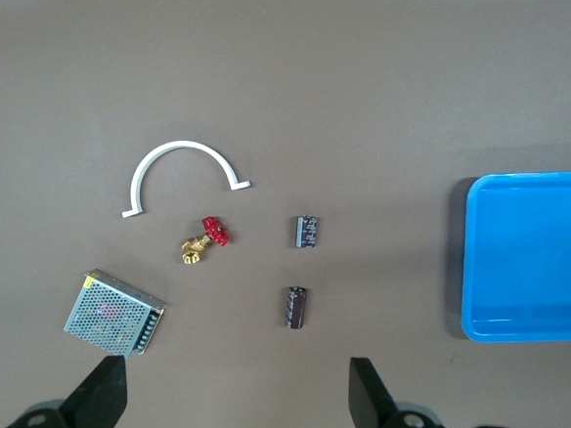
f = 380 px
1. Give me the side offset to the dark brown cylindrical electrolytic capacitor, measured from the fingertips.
right by 6.3 cm
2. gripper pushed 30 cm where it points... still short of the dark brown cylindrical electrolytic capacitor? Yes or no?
yes
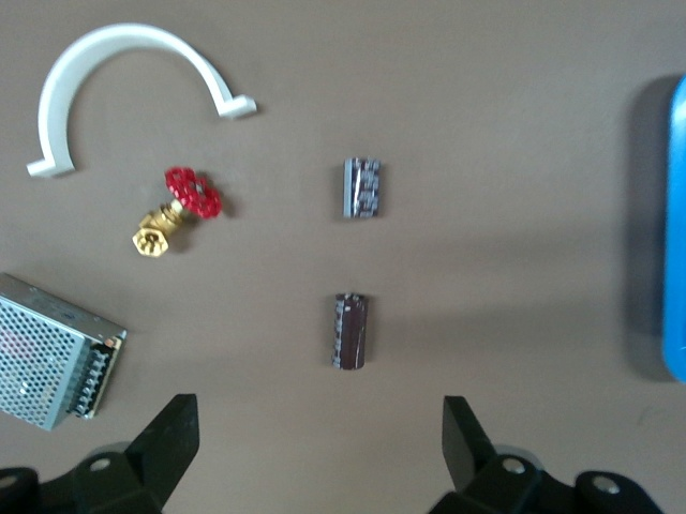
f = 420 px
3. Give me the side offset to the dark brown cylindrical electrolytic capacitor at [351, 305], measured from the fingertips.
right by 1.4 cm
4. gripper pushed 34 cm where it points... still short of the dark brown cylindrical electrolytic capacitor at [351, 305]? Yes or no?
no
